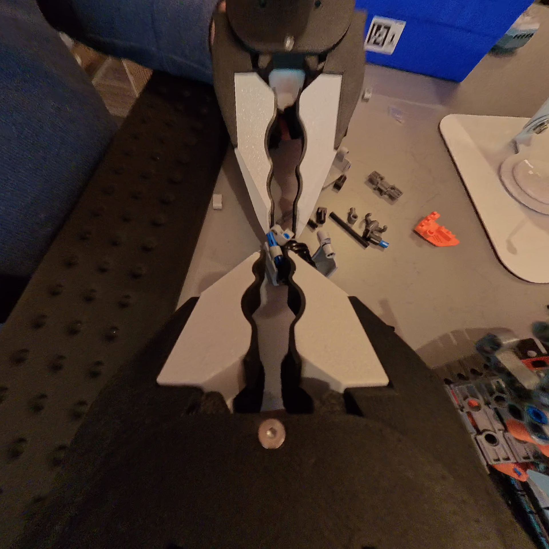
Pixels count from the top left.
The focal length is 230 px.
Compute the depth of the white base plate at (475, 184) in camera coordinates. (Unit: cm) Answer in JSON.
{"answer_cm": 25.2}
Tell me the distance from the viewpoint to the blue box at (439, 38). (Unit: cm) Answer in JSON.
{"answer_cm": 28.4}
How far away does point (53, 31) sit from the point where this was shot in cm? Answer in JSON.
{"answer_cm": 17.7}
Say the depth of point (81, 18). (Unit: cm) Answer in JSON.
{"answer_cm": 21.1}
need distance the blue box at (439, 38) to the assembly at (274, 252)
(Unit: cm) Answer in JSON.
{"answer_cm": 36.7}
